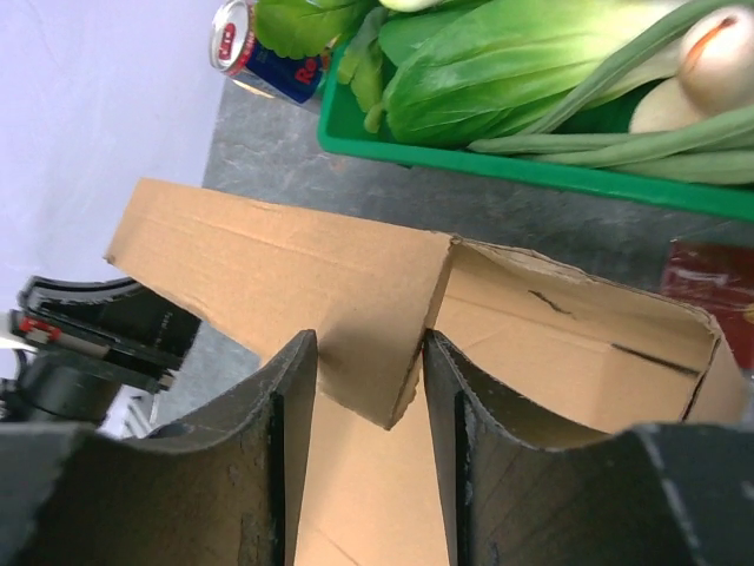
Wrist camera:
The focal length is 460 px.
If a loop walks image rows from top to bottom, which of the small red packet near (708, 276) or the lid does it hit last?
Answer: the small red packet
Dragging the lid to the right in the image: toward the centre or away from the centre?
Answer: toward the centre
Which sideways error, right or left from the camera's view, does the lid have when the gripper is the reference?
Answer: left
